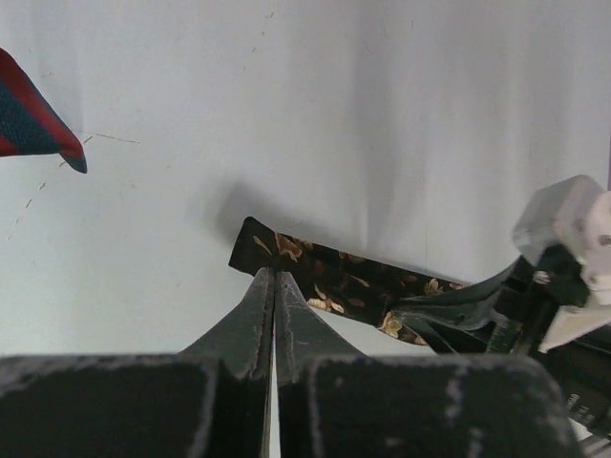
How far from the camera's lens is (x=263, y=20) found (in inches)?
11.25

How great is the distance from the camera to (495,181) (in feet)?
1.548

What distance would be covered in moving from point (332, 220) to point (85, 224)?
180 millimetres

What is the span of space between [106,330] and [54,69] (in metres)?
0.146

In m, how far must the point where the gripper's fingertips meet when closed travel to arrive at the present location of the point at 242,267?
0.112

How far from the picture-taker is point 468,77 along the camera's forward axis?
436 millimetres

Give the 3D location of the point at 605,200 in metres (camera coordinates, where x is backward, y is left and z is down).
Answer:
(-0.183, -0.129, -0.012)

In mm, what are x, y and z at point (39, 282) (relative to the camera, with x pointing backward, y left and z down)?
(-207, 141, 28)

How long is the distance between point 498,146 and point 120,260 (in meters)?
0.420

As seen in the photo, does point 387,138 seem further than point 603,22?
No

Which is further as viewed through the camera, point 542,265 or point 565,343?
point 565,343

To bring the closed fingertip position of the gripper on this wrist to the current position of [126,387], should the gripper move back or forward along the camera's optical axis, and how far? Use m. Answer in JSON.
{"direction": "back", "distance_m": 0.117}

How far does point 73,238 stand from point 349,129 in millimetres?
221

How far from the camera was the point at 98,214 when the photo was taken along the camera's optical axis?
224mm

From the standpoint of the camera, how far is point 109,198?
22.7 cm

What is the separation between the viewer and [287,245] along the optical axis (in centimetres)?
28.2

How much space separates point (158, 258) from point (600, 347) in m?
0.248

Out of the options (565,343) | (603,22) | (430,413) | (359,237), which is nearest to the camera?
(430,413)

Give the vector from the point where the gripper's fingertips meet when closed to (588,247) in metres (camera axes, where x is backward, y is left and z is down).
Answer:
(-0.026, -0.128, -0.010)

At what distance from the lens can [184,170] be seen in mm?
254

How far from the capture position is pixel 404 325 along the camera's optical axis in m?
0.334

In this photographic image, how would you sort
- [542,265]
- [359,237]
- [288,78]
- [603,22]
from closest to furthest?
[542,265] < [288,78] < [359,237] < [603,22]

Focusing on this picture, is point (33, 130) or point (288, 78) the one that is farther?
point (288, 78)

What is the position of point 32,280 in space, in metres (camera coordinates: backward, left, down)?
(-0.205, 0.143, 0.027)

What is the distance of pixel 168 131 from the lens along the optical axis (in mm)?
248

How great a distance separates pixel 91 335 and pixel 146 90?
0.479ft

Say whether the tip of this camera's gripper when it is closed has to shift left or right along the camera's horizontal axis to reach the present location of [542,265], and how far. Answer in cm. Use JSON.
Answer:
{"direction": "right", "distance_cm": 11.3}
